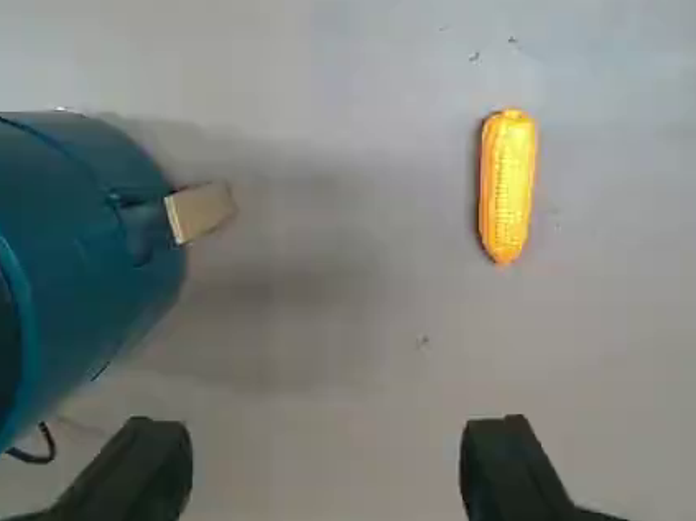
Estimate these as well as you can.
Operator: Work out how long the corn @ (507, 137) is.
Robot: approx. 13.3 centimeters
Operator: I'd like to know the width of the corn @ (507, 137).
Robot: approx. 4.3 centimeters
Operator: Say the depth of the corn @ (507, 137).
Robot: approx. 53.1 centimeters
